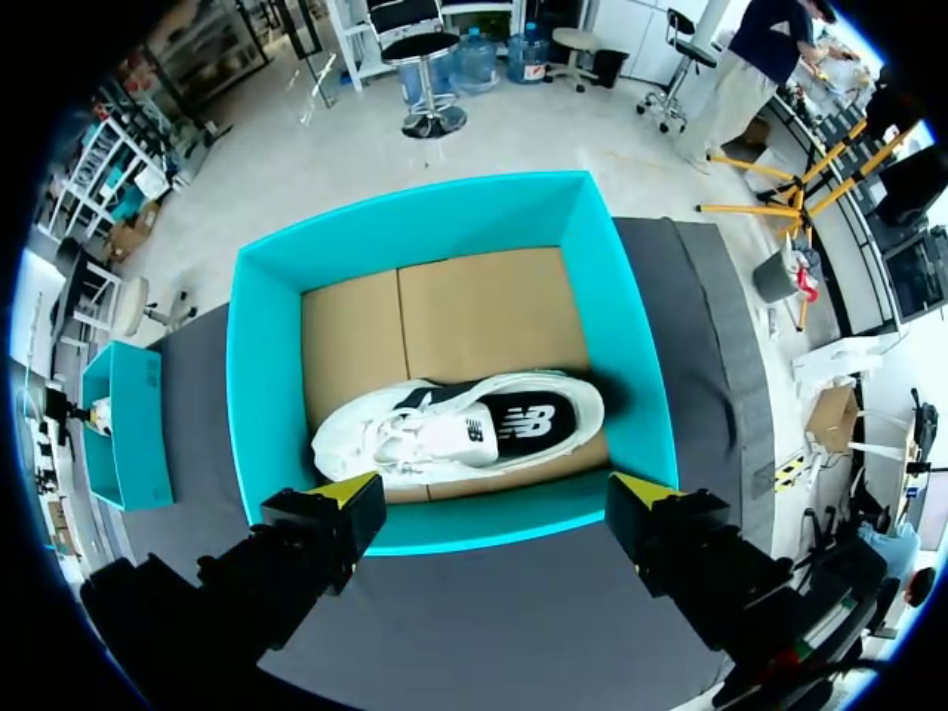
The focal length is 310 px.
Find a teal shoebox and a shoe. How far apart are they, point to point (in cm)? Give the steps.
Teal shoebox: at (498, 214), depth ≈ 29.5 cm
Shoe: at (416, 433), depth ≈ 25.7 cm
Difference across the image ≈ 22.5 cm
Depth difference = 29.5 − 25.7 = 3.8 cm
Distance = √(difference across the image² + depth difference²) = √(22.5² + 3.8²) = 22.8 cm
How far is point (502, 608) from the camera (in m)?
0.305
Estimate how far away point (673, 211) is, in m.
1.304
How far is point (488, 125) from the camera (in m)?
1.391
